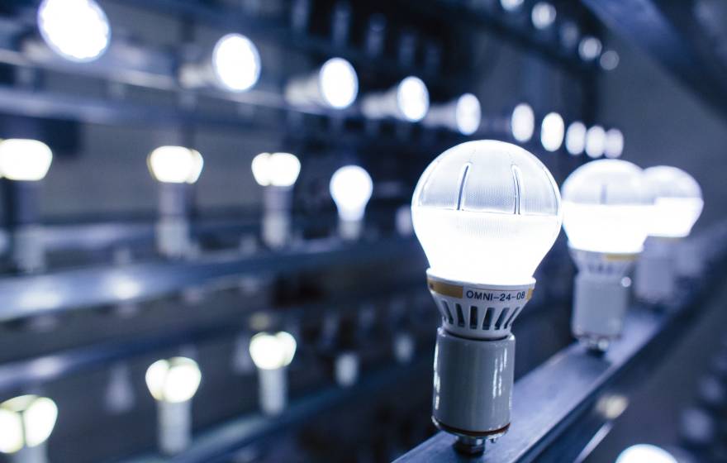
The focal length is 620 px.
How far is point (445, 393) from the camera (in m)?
0.260
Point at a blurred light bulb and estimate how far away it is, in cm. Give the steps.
Location: (175, 164)
Edge pixels: (146, 162), (202, 166)
Size in the image = sqrt((202 - 146)^2 + (166 - 162)^2) = 56 px
Physical size: about 6.0 cm
Depth = focal length * physical size / size in the image = 620 * 6.0 / 56 = 66.4 cm
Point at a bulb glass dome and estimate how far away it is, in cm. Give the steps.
Location: (486, 213)
Edge pixels: (413, 220), (558, 207)
Size in the image = sqrt((558 - 413)^2 + (220 - 207)^2) = 146 px
Physical size: about 6.1 cm
Depth = focal length * physical size / size in the image = 620 * 6.1 / 146 = 25.9 cm
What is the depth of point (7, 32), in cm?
57.3
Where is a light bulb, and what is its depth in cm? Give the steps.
Location: (481, 272)
Edge pixels: (471, 451), (491, 140)
Size in the image = sqrt((491 - 471)^2 + (451 - 140)^2) = 312 px
Physical size: about 12.9 cm
Depth = focal length * physical size / size in the image = 620 * 12.9 / 312 = 25.6 cm
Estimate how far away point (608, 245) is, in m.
0.401
